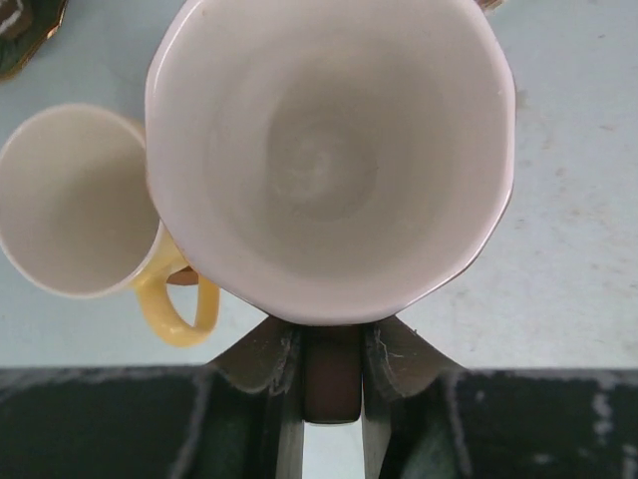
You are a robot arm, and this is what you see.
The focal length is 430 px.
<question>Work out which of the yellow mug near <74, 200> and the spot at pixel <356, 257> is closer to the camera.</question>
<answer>the spot at pixel <356, 257></answer>
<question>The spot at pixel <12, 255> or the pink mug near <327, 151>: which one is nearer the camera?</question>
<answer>the pink mug near <327, 151></answer>
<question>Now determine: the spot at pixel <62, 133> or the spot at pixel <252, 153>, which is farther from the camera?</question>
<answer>the spot at pixel <62, 133></answer>
